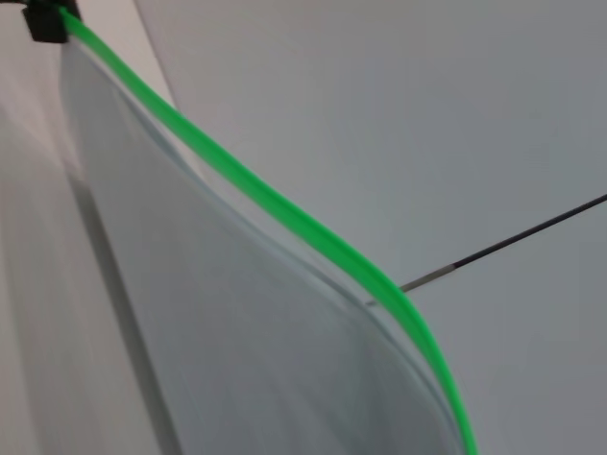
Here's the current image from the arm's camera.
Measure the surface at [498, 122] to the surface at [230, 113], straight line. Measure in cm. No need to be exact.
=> They're about 23 cm apart.
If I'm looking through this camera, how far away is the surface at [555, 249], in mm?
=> Roughly 392 mm.
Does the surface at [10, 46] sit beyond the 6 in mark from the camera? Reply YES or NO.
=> YES
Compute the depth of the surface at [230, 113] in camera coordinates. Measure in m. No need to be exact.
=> The surface at [230, 113] sits about 0.51 m away.
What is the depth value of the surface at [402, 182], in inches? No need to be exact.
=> Estimated at 17 in.
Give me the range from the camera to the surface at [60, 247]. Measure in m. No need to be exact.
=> It's roughly 0.33 m from the lens.
